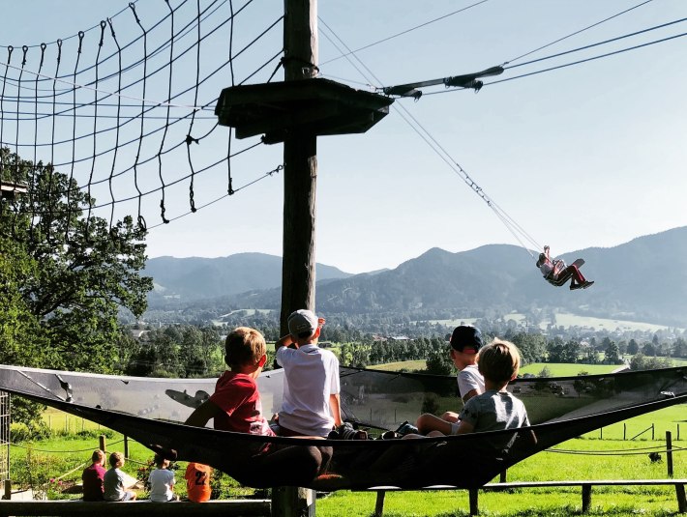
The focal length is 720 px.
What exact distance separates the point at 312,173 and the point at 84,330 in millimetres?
15625

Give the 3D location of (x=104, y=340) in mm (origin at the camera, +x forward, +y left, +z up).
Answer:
(17859, 5976, -2053)

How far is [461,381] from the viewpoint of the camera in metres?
2.92

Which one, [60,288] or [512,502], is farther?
[60,288]

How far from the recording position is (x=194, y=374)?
160 feet

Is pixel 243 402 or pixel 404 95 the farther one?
pixel 404 95

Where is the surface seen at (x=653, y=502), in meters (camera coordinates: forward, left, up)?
(11.07, -4.80, -3.77)

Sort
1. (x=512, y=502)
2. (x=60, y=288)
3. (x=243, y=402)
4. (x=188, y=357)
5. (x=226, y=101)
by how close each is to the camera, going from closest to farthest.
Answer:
(x=243, y=402) → (x=226, y=101) → (x=512, y=502) → (x=60, y=288) → (x=188, y=357)

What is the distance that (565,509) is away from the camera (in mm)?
9523

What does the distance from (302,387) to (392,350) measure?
6900 centimetres

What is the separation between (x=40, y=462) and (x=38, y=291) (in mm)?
4182

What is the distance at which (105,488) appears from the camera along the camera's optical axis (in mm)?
4887

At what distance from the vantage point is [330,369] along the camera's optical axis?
2805 mm

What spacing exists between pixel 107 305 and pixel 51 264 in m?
1.72

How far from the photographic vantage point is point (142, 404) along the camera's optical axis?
3.80 m

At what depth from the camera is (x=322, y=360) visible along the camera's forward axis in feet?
9.10

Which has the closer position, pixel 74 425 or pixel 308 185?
pixel 308 185

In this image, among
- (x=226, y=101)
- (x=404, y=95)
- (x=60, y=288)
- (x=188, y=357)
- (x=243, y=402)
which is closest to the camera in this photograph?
(x=243, y=402)

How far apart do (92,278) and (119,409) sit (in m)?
15.7

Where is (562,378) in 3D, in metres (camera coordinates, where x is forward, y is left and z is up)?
(3.94, -1.21, -0.66)

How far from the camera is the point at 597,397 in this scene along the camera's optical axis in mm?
4070

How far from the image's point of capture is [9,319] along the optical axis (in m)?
15.2

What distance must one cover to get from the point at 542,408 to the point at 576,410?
0.70 feet
